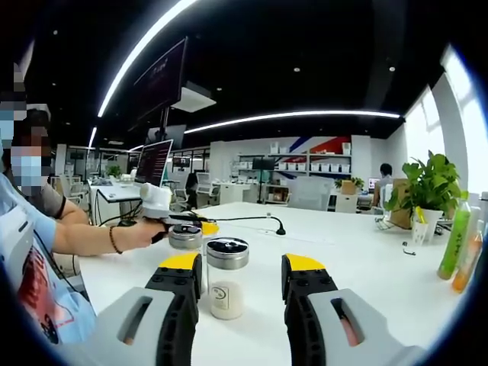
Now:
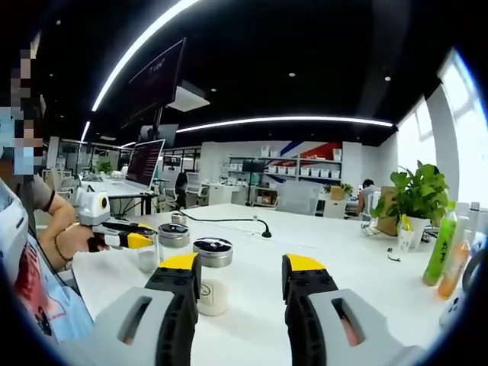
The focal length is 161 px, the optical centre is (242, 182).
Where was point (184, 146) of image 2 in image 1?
[193, 147]
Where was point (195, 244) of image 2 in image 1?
[209, 245]
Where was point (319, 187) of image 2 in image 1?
[330, 182]
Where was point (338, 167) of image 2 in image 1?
[348, 161]
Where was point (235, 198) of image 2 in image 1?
[247, 196]
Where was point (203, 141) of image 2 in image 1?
[211, 141]
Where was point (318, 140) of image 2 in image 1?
[326, 135]
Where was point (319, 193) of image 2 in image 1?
[330, 188]
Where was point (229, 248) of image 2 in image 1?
[245, 248]
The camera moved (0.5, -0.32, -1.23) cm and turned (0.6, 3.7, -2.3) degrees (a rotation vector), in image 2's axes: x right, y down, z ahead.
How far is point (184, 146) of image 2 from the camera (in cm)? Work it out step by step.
Same point in image 1: (193, 147)
Lens distortion: small
Corrected for the turn = (193, 147) rotated by (-0.6, -3.7, 2.3) degrees = (183, 146)
Disparity in x = 183 − 184 = -1 px, too small to triangulate
Depth by eye ≈ 586.9 cm
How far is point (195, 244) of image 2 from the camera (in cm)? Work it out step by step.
Same point in image 1: (209, 245)
Lens distortion: too large to triangulate
Depth by eye ≈ 19.3 cm
